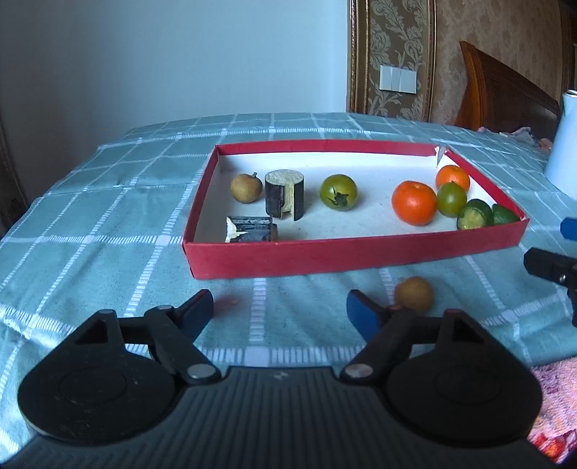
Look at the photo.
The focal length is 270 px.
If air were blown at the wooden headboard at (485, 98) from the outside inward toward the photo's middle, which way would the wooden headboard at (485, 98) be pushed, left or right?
left

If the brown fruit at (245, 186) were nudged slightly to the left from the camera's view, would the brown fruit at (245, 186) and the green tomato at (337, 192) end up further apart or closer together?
further apart

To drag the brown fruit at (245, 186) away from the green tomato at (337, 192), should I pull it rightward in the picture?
no

